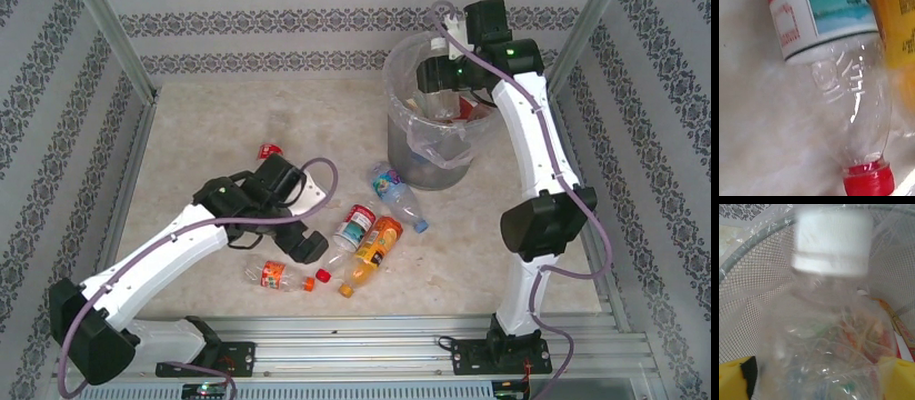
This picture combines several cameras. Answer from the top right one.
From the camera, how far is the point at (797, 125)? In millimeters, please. 259 millimeters
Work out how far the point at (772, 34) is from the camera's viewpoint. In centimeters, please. 26.1 centimeters
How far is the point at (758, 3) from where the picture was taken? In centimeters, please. 26.1 centimeters
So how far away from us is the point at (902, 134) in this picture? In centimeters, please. 26.6 centimeters
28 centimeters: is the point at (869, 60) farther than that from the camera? No
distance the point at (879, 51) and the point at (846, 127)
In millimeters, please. 53 millimeters
